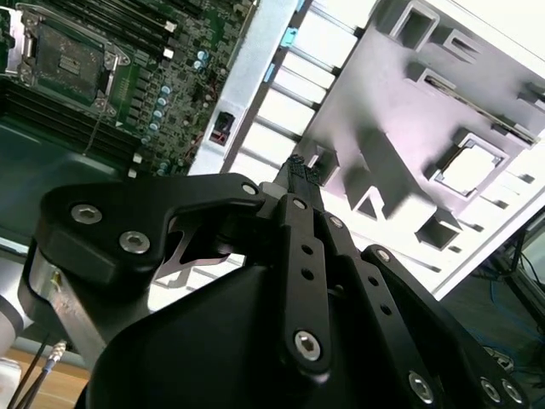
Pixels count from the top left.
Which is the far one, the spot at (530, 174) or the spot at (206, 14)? The spot at (530, 174).
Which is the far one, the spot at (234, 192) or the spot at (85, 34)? The spot at (85, 34).
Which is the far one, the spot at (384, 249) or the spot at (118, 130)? The spot at (118, 130).
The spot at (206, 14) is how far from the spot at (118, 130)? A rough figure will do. 15cm.
